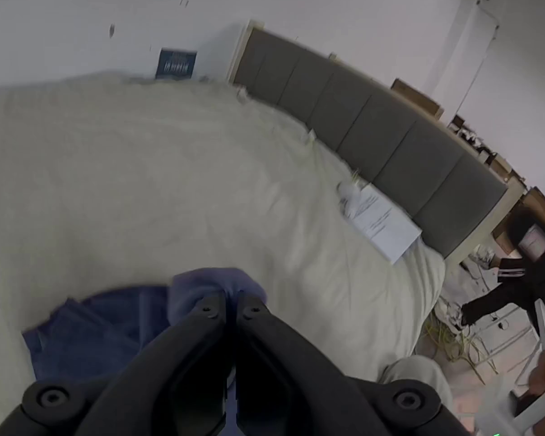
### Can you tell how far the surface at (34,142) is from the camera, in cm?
Around 27.7 centimetres.

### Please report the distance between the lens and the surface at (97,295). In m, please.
0.231 metres.

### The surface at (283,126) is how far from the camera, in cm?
65.3 centimetres or so.

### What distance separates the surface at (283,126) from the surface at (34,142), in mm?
About 576 millimetres apart.

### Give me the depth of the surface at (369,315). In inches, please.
That's 16.2 inches.

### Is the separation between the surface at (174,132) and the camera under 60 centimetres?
Yes.

